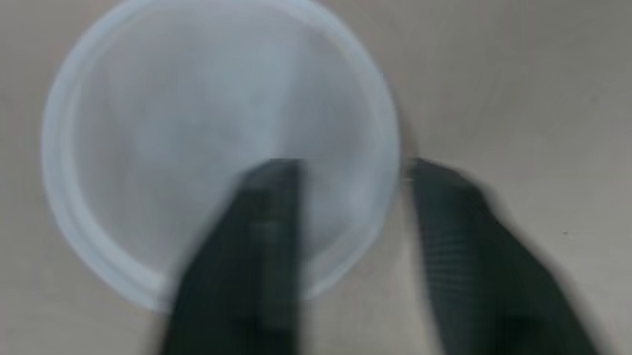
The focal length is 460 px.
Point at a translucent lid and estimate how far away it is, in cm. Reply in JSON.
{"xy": [196, 124], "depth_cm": 10.3}
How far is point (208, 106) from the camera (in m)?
0.103
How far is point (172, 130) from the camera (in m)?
0.103
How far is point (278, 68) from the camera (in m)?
0.101
